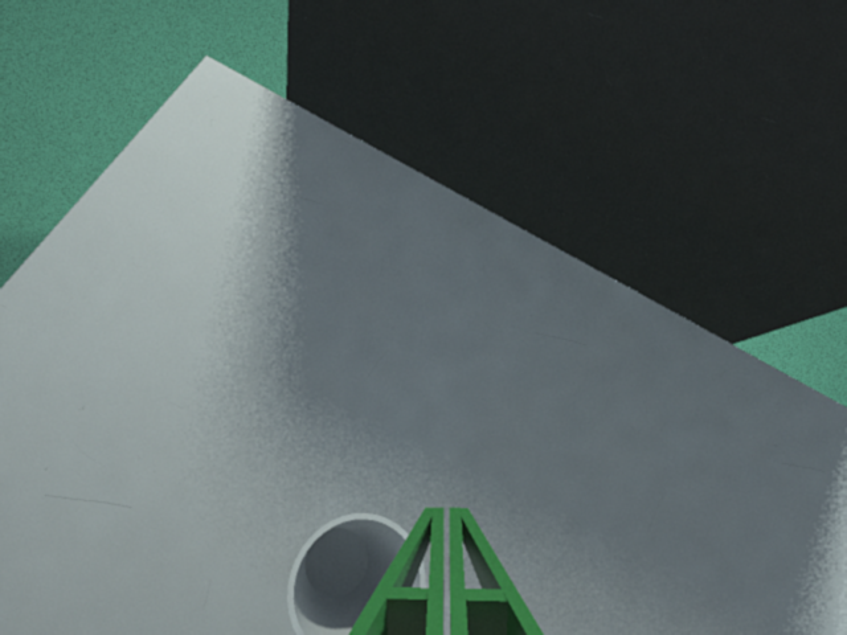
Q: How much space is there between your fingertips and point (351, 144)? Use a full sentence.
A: From the end effector fingertips to point (351, 144) it is 44.0 cm.
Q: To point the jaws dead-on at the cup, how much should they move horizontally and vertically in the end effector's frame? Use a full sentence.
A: Lining up the fingers on the cup means moving them 7.2 cm left and 19.9 cm down.
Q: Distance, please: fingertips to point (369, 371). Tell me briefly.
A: The separation between the fingertips and point (369, 371) measures 32.3 cm.
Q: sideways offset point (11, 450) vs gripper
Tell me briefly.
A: Measured left/right from the fingertips, point (11, 450) sits 28.8 cm left.
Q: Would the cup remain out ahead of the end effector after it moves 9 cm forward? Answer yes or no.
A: Yes
